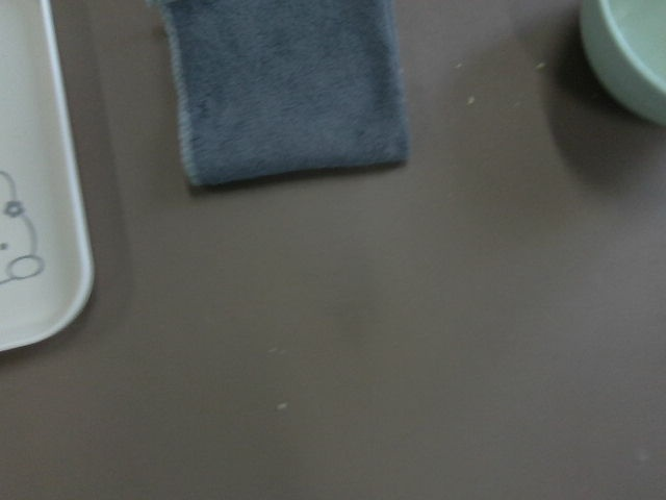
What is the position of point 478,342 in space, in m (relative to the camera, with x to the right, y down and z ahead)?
(0.077, 0.050, 0.257)

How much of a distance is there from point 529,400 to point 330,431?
105 mm

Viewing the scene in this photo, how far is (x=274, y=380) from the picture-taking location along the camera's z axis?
25.3 cm

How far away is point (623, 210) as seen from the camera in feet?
0.877

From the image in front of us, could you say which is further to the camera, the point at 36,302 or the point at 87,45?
the point at 87,45

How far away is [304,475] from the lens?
247mm

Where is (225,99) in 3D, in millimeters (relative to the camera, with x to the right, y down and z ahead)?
(-60, -82, 264)

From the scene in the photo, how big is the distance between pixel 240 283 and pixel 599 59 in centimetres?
21.7

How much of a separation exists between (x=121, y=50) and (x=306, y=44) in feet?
0.356

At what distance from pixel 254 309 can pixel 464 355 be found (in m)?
0.115

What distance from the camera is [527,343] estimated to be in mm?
257

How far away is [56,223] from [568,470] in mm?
302

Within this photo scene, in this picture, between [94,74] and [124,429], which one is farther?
[94,74]

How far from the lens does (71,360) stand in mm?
254

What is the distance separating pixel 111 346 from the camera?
0.838ft

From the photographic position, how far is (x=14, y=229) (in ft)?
0.862

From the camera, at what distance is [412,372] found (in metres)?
0.254

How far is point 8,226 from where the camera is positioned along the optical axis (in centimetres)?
26.3

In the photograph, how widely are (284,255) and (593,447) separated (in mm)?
191

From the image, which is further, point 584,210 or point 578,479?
point 584,210

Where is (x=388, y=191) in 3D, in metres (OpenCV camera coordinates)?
(0.030, -0.032, 0.268)
